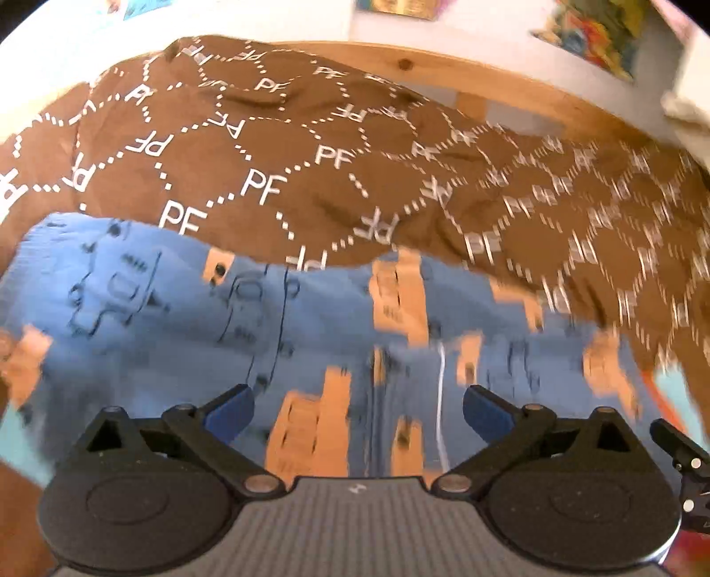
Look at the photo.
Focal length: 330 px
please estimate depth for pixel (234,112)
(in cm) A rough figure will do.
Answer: roughly 24cm
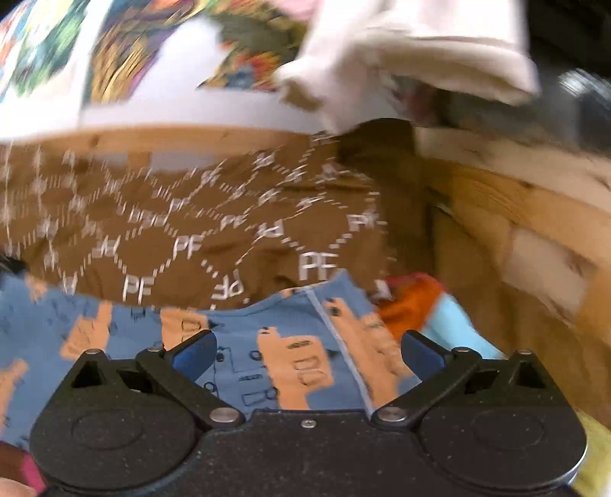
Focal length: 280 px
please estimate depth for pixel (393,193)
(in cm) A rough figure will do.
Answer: roughly 35cm
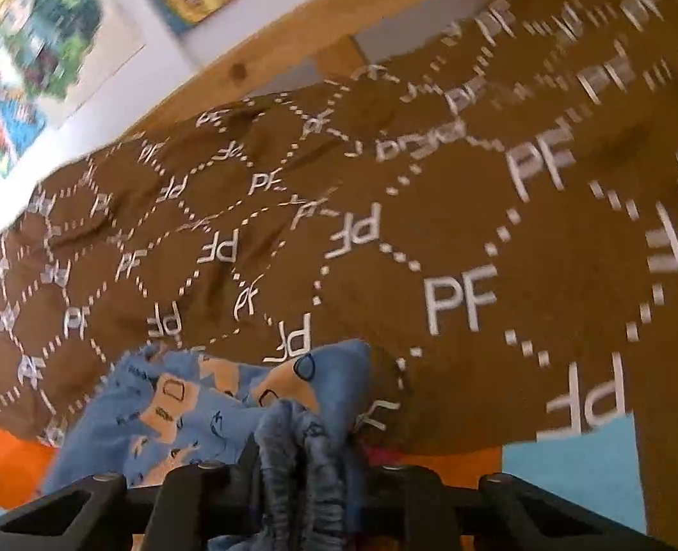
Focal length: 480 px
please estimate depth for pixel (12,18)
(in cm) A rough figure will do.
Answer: roughly 58cm
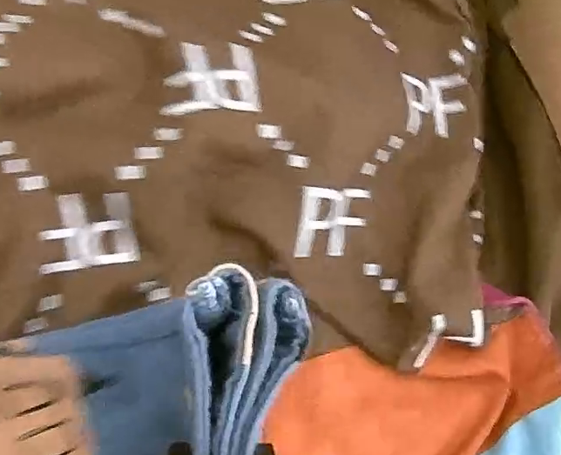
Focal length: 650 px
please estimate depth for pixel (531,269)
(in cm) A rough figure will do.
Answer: roughly 28cm
